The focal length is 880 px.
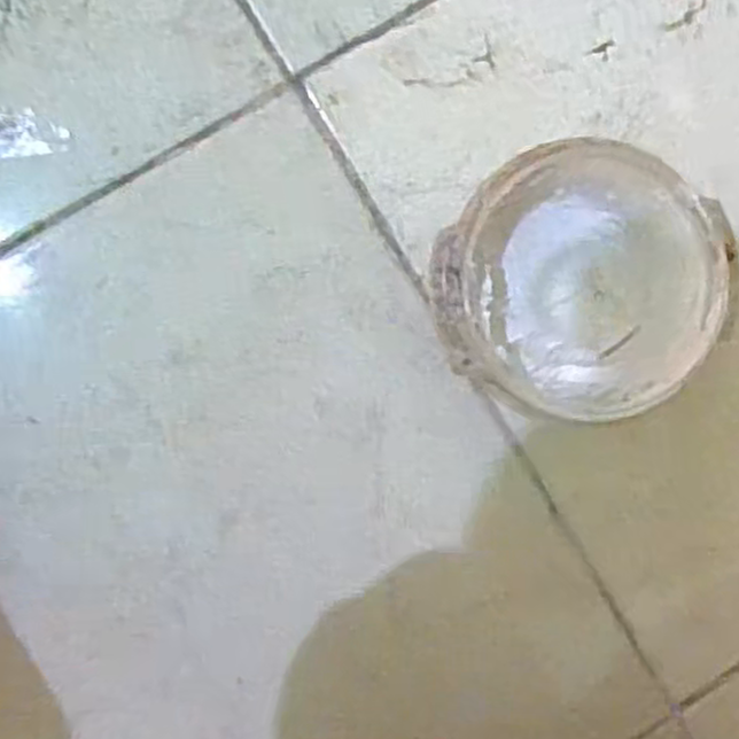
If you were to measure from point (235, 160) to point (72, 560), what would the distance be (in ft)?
0.72

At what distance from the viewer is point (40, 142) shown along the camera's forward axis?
0.44 meters

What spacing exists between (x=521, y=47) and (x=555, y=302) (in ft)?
0.44

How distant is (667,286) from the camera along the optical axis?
1.385 ft

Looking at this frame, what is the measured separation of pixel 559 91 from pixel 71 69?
0.25 meters

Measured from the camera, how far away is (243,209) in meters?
0.45

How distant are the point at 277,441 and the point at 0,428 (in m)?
0.14

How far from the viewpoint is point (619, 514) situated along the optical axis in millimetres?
492

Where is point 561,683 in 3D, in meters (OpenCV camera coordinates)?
(0.107, 0.175, 0.494)

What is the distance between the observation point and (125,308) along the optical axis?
45.6 cm

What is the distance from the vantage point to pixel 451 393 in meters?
0.47

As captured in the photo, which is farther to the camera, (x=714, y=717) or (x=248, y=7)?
(x=714, y=717)

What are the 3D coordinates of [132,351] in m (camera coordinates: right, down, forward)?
(-0.121, -0.009, 0.459)

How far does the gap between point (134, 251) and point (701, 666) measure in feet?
1.28

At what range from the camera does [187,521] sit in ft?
1.55

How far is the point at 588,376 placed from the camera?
0.44 meters

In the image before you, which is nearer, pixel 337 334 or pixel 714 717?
pixel 337 334

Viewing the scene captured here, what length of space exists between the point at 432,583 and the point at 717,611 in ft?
0.56

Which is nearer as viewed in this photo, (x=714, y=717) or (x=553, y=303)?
(x=553, y=303)

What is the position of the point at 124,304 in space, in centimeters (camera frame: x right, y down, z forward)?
(-12.4, -3.3, 45.5)

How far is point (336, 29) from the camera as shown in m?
0.44
